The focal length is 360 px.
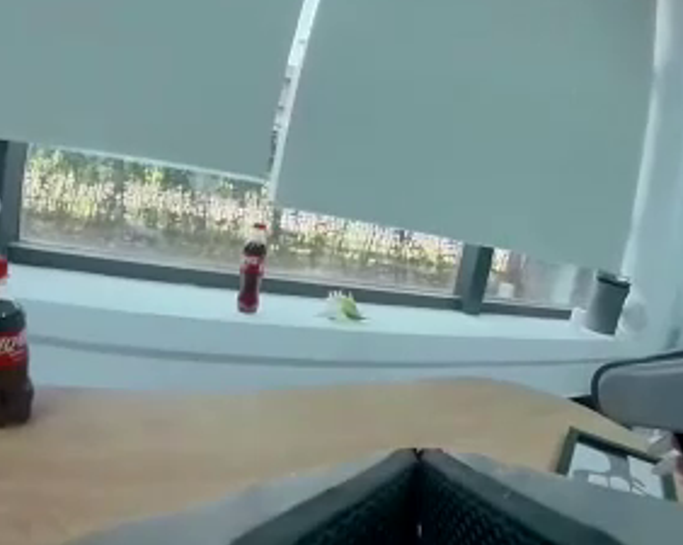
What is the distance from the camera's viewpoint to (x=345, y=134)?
1120 mm

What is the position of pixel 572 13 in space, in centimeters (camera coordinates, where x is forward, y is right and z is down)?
(122.6, 98.4, -118.9)

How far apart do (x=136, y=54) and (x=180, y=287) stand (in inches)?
27.42

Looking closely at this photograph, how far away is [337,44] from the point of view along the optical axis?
3.450 ft

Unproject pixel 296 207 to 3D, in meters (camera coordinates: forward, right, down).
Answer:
(1.132, -0.140, -0.201)

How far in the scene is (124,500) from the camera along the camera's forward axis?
0.854 ft

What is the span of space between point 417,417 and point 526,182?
1.218 m

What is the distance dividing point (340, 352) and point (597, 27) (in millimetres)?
1850

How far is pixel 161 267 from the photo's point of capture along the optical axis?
3.772 ft

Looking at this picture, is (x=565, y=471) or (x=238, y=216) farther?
(x=238, y=216)

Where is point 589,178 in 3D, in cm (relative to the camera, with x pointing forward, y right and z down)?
(142.7, 114.0, -45.3)

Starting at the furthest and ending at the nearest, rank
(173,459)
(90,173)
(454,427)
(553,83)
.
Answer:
(553,83) > (90,173) > (454,427) > (173,459)

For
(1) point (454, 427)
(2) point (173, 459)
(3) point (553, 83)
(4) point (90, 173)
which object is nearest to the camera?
(2) point (173, 459)

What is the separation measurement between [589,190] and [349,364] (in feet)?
4.474

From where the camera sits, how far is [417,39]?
1106 mm

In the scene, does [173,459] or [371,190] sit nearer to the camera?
[173,459]

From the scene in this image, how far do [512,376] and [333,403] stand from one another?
39.53 inches

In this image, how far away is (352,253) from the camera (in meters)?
1.388

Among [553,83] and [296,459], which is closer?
[296,459]

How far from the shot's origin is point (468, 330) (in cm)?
120.5

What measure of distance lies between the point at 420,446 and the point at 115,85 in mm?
1164

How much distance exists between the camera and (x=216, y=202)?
4.009 ft

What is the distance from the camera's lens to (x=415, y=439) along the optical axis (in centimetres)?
41.5
